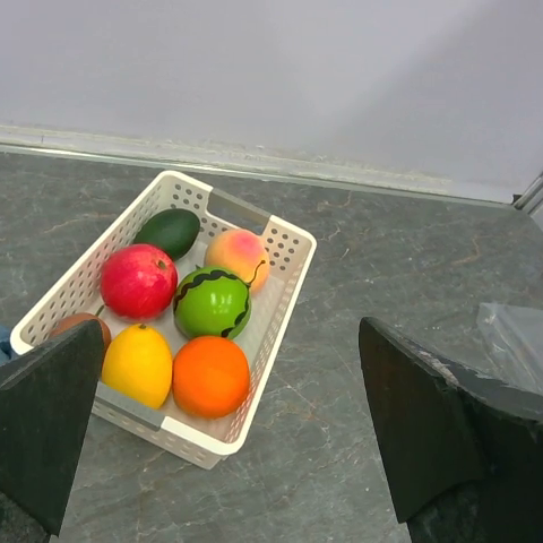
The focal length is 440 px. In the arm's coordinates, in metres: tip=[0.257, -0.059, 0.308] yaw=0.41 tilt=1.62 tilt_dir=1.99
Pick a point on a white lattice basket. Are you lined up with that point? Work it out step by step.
White lattice basket: at (204, 441)
Going straight down, the gripper lands at: (142, 533)
Error right in the image ~ 0.034 m
Error up in the image ~ 0.047 m
Image right, in the arm's axes = (cos(yaw), sin(yaw)) = (cos(0.41), sin(0.41)) = (0.917, 0.399)
Image up, in the arm's axes = (-sin(yaw), cos(yaw)) = (-0.399, 0.917)
Move = error right * image right + error up * image up = 0.034 * (0.917, 0.399) + 0.047 * (-0.399, 0.917) = (0.012, 0.057) m
New position = tip + move = (0.257, -0.059) + (0.012, 0.057) = (0.269, -0.002) m
Length of the move = sqrt(0.012**2 + 0.057**2) = 0.058 m
Lined up (within 0.02 m)? 0.058 >= 0.02, so no
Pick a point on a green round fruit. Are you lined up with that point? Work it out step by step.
Green round fruit: at (212, 300)
Going straight down, the gripper lands at: (142, 533)
Error right in the image ~ 0.036 m
Error up in the image ~ 0.189 m
Image right, in the arm's axes = (cos(yaw), sin(yaw)) = (cos(0.41), sin(0.41)) = (0.917, 0.399)
Image up, in the arm's axes = (-sin(yaw), cos(yaw)) = (-0.399, 0.917)
Move = error right * image right + error up * image up = 0.036 * (0.917, 0.399) + 0.189 * (-0.399, 0.917) = (-0.042, 0.188) m
New position = tip + move = (0.257, -0.059) + (-0.042, 0.188) = (0.215, 0.129) m
Length of the move = sqrt((-0.042)**2 + 0.188**2) = 0.193 m
Lined up (within 0.02 m)? 0.193 >= 0.02, so no
